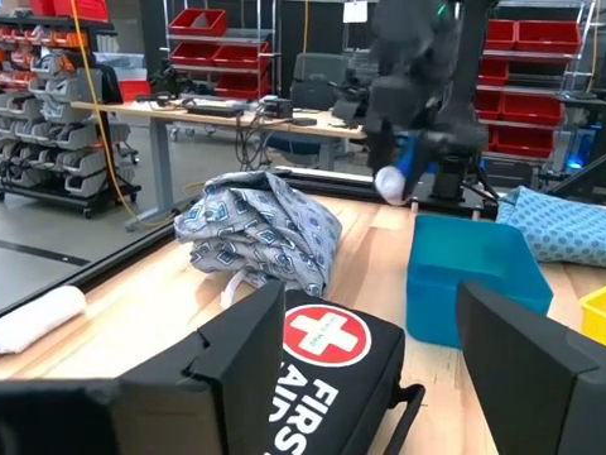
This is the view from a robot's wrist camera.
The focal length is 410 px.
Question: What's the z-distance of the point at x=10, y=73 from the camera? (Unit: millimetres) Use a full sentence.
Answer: Measured from the camera, the point at x=10, y=73 is 2744 mm away.

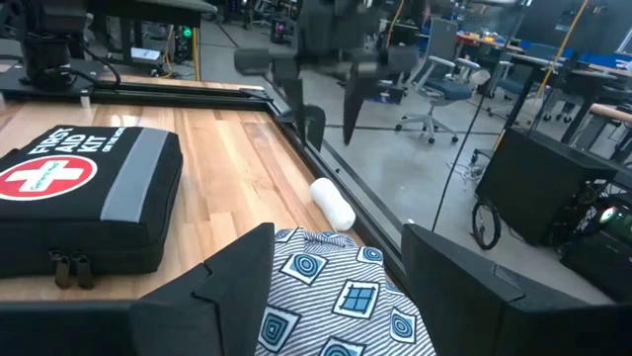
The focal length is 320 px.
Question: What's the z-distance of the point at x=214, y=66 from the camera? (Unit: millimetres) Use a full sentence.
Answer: Measured from the camera, the point at x=214, y=66 is 3904 mm away.

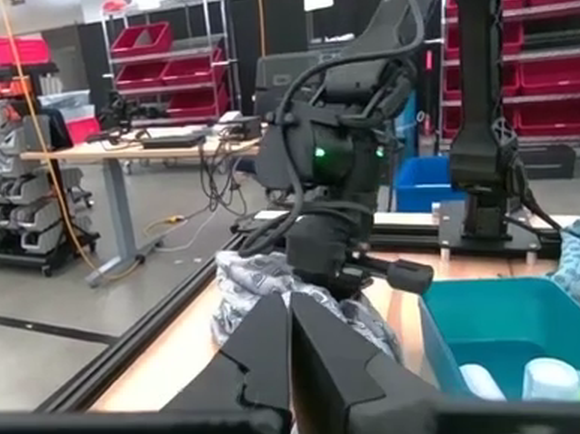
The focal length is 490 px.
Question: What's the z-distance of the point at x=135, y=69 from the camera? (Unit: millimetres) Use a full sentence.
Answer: Measured from the camera, the point at x=135, y=69 is 4882 mm away.

